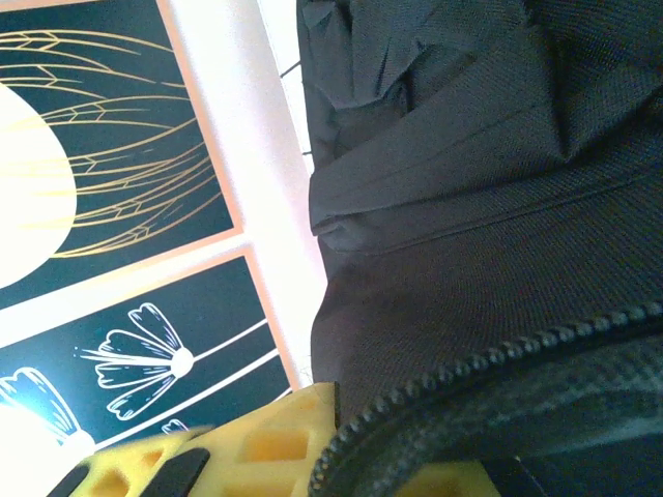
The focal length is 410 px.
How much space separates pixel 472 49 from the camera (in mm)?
156

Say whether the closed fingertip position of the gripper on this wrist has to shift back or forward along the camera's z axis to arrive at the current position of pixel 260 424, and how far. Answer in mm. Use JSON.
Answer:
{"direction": "back", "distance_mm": 22}

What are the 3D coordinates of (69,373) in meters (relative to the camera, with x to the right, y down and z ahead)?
(-0.335, 0.154, 0.519)

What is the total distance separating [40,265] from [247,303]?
0.856ft

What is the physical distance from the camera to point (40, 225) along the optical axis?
486 mm

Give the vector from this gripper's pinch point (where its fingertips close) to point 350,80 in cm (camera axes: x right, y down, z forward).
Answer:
(0.9, -13.5, 14.4)

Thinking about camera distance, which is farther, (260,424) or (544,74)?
(544,74)

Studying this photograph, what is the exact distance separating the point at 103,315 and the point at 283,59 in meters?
0.396

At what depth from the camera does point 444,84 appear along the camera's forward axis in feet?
0.583

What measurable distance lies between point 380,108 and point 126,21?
431mm

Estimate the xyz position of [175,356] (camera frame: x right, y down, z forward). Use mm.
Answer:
(-218, 146, 572)

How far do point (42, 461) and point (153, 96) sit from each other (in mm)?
485

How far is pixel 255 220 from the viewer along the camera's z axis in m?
0.587

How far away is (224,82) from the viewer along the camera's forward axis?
1.776 ft

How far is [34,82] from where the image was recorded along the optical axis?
0.462m

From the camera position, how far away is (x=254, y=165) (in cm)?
57.4

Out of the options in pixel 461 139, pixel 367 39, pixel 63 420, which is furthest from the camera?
pixel 63 420

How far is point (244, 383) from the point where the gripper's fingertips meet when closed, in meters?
0.568

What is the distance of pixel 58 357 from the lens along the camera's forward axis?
0.512 m

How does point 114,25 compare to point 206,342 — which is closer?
point 114,25

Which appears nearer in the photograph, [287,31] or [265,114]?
[287,31]

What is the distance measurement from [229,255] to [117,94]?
0.245m

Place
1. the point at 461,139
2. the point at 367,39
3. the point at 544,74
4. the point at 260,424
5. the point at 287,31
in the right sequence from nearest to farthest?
the point at 260,424 → the point at 544,74 → the point at 461,139 → the point at 367,39 → the point at 287,31

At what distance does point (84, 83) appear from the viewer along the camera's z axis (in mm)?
482

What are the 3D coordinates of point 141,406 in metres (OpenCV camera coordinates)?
(-0.262, 0.212, 0.560)

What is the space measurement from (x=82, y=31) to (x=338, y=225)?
429 mm

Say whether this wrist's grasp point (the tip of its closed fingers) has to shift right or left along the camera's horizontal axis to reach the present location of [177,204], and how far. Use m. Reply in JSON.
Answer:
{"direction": "left", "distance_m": 0.207}
